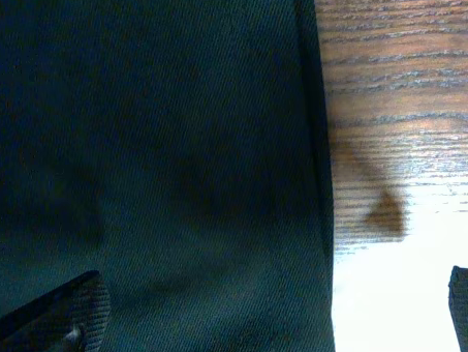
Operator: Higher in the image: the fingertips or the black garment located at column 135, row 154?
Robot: The black garment located at column 135, row 154 is higher in the image.
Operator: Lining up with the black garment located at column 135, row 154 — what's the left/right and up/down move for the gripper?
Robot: About 1.7 in left and 1.2 in up.
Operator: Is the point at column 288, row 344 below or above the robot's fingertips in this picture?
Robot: In the picture, the point at column 288, row 344 is below the robot's fingertips.
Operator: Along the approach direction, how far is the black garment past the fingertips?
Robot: 1.1 in ahead.
